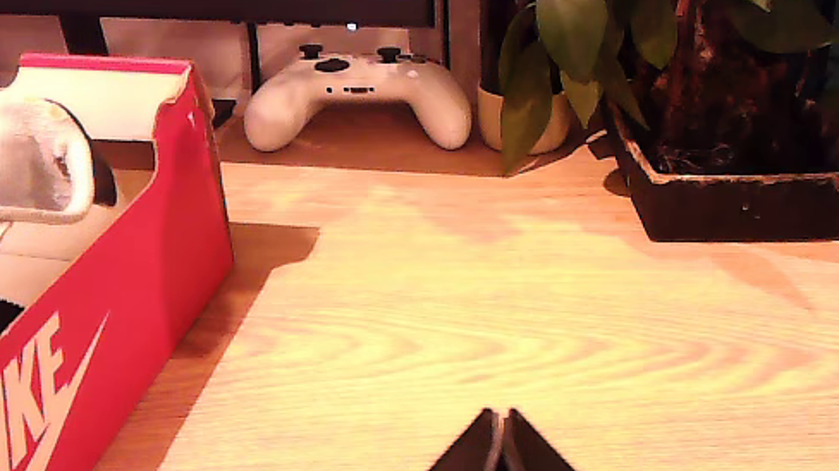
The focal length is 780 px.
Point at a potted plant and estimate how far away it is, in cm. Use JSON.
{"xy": [762, 12], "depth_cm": 40.3}
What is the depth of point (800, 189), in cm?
42.6
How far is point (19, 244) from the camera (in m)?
0.27
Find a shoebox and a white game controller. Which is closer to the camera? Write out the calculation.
Shoebox: at (21, 430), depth ≈ 25.2 cm
White game controller: at (318, 81), depth ≈ 56.3 cm
Comparison: 25.2 < 56.3
Answer: shoebox
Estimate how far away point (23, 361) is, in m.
0.25
